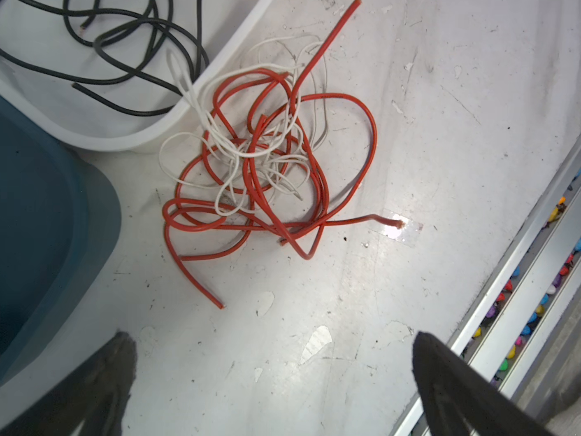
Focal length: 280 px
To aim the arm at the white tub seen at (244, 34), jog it 1.5 cm left and 9.1 cm up.
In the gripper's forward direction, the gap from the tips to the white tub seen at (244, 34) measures 10.2 cm.
